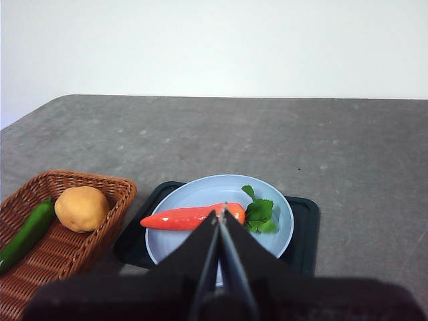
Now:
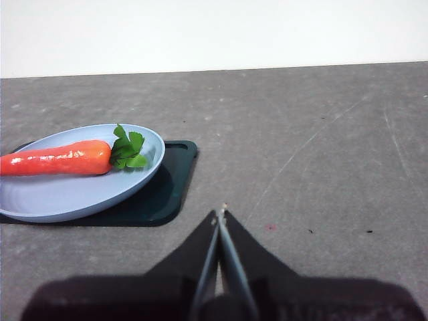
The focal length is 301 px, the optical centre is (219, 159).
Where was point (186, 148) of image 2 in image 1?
[307, 209]
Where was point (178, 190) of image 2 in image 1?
[308, 263]
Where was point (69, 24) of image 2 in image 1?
[187, 52]
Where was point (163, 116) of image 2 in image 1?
[277, 159]
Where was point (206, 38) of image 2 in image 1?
[318, 67]
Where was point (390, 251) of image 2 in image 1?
out of view
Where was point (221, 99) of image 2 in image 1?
[335, 142]
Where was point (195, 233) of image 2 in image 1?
on the gripper
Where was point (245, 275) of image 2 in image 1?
on the gripper
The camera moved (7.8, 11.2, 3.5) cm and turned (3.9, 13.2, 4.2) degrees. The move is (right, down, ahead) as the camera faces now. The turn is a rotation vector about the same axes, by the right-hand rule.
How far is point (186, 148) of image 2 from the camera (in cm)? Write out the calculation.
In image 1: (307, 209)
Lens distortion: small
With the camera's turn undone = (307, 209) rotated by (-3.9, -13.2, -4.2) degrees = (240, 224)
Parallax in y = 224 - 148 = 76 px
Pixels from centre = 224 - 159 = 65 px
Depth = (focal length · move down - pixels from centre · move ahead) / parallax = (301 · 11.2 - 65 · 3.5) / 76 = (3371.2 - 227.5) / 76 = 3143.7 / 76 = 41.4 cm
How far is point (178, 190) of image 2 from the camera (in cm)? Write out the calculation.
In image 1: (308, 263)
Lens distortion: small
With the camera's turn undone = (308, 263) rotated by (-3.9, -13.2, -4.2) degrees = (245, 277)
Parallax in y = 277 - 190 = 87 px
Pixels from centre = 277 - 159 = 118 px
Depth = (focal length · move down - pixels from centre · move ahead) / parallax = (301 · 11.2 - 118 · 3.5) / 87 = (3371.2 - 413) / 87 = 2958.2 / 87 = 34.0 cm
